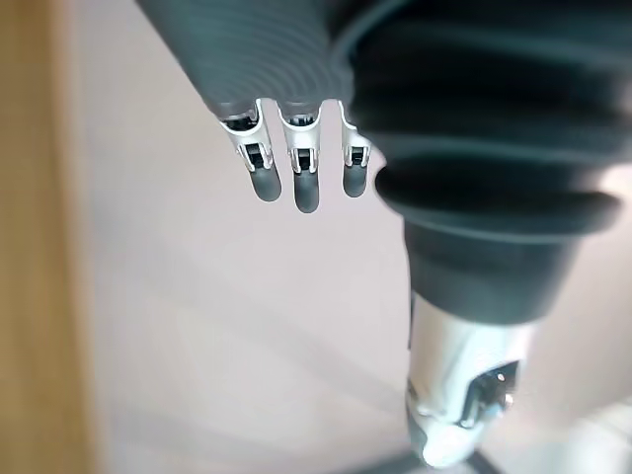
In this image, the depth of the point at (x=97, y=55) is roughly 16.2 centimeters.
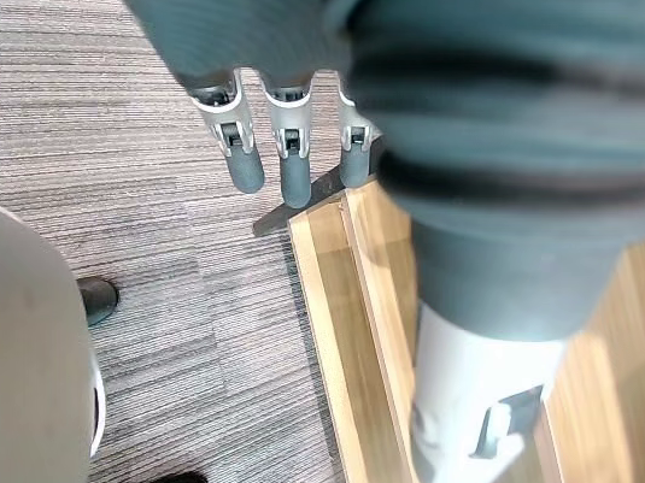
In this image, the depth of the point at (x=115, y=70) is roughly 50.9 centimeters.
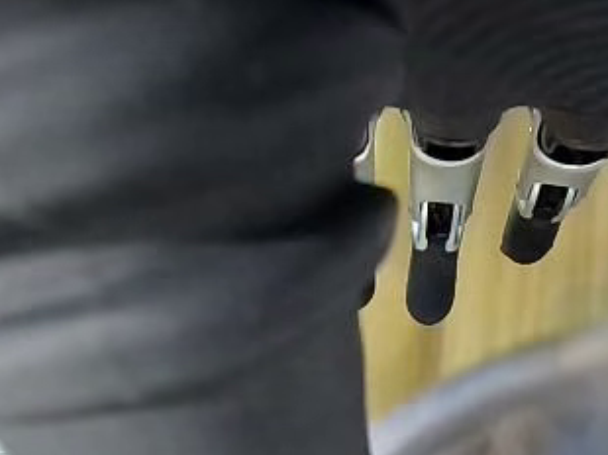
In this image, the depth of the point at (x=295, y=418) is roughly 5.2 centimeters.
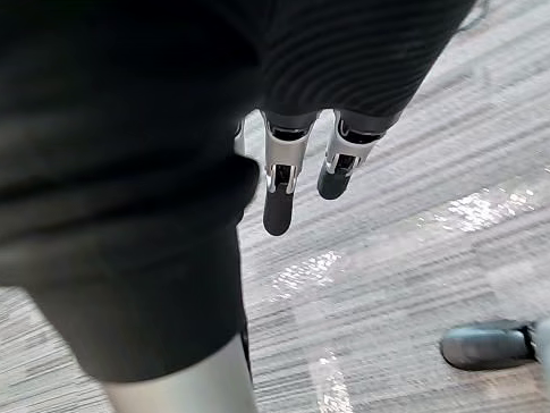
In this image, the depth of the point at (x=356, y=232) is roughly 59.7 centimeters.
